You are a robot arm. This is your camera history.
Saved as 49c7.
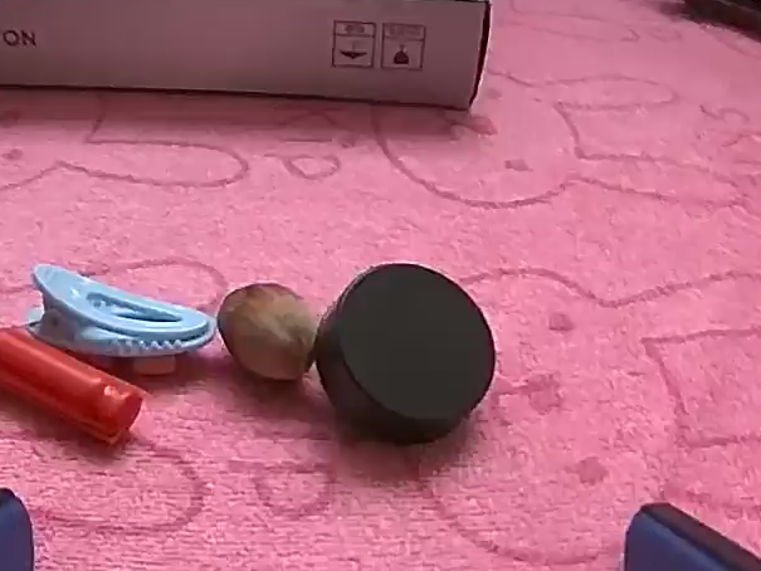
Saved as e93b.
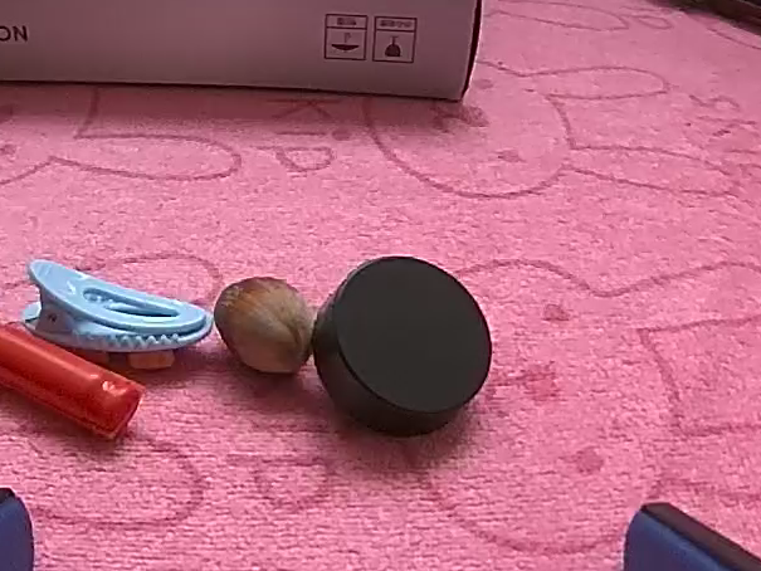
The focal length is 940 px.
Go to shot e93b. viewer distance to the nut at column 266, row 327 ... 182 mm
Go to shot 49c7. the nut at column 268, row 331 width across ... 20 mm
